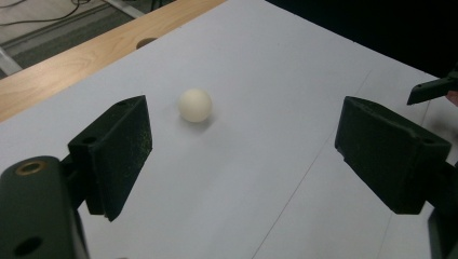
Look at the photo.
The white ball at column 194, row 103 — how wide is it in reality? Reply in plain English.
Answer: I'd put it at 3.7 centimeters.
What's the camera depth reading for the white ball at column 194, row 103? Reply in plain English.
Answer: The white ball at column 194, row 103 sits about 26.2 centimeters away.
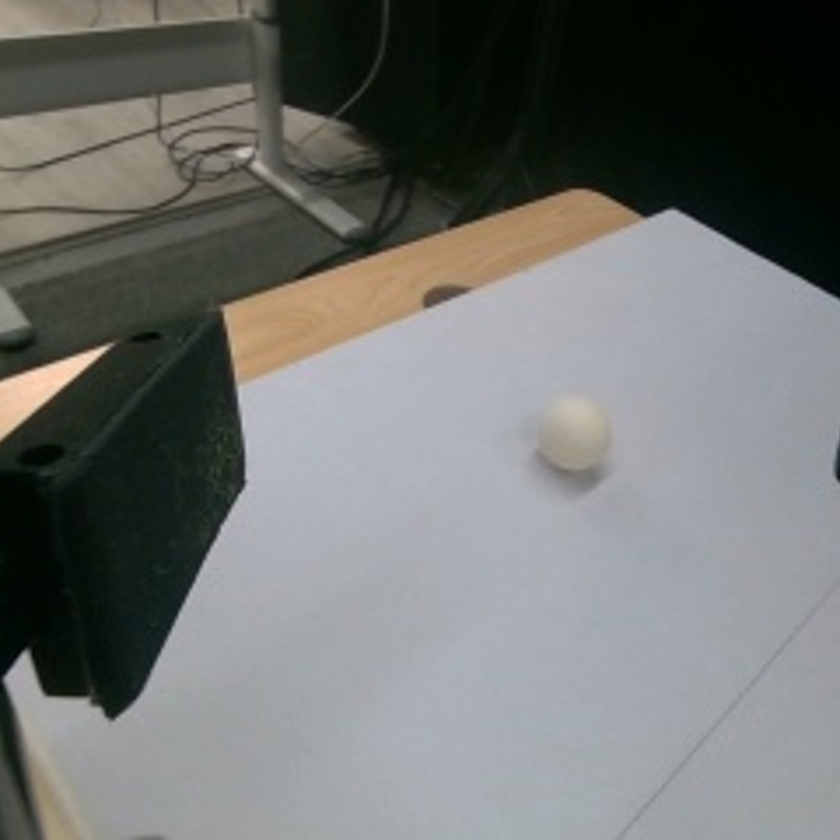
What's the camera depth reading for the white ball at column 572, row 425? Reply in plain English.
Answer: The white ball at column 572, row 425 sits about 39.9 centimeters away.
